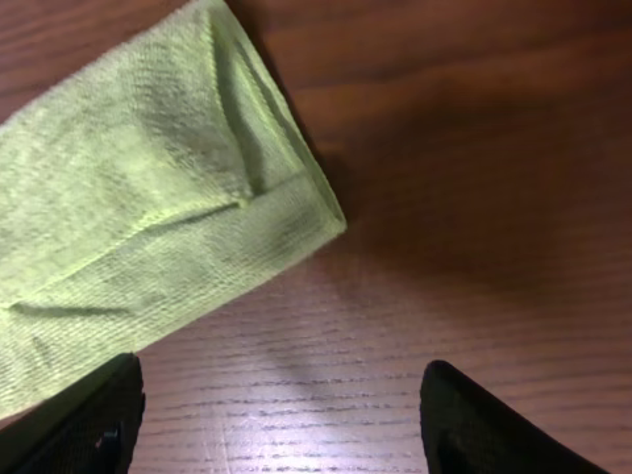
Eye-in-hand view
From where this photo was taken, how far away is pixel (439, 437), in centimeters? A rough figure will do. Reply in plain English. In camera coordinates, pixel (439, 437) has a depth of 9 centimeters.
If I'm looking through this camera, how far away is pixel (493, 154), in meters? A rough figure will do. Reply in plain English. Looking through the camera, pixel (493, 154) is about 0.14 meters away.
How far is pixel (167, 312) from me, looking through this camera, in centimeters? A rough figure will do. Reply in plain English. Pixel (167, 312) is at a depth of 16 centimeters.
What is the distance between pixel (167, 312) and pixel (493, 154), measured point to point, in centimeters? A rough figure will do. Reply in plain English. Pixel (167, 312) and pixel (493, 154) sit about 13 centimeters from each other.
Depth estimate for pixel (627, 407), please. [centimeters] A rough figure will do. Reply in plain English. In this image, the depth of pixel (627, 407) is roughly 14 centimeters.
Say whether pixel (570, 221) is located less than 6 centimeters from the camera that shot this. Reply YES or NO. NO
